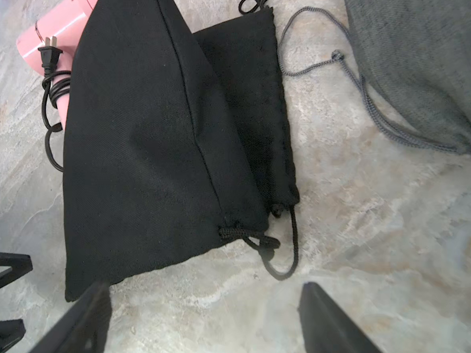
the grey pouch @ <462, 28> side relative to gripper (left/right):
Right
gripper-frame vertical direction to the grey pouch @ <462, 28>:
Up
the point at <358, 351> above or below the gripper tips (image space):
Below
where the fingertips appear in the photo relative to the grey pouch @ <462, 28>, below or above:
Below
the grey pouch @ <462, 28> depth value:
17.7 cm
